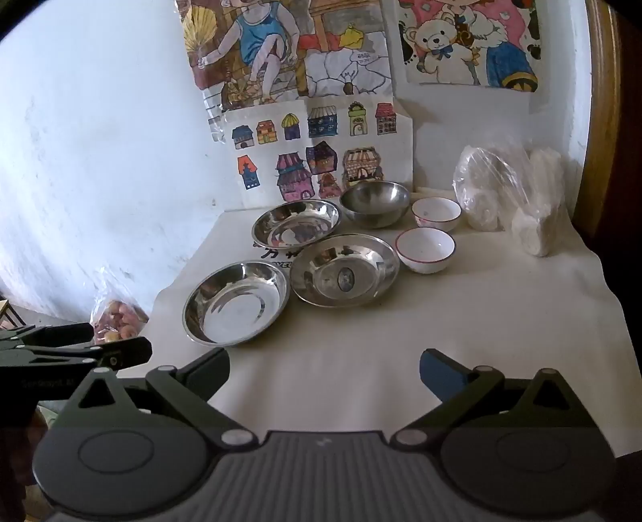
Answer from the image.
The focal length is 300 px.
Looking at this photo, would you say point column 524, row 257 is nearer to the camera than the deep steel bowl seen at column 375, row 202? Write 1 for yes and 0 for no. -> 1
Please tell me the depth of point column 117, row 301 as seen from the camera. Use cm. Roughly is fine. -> 104 cm
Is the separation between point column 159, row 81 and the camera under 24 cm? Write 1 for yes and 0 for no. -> 0
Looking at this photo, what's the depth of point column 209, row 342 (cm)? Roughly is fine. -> 36 cm
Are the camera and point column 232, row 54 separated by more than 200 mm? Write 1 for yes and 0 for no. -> 1
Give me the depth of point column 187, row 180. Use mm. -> 650 mm
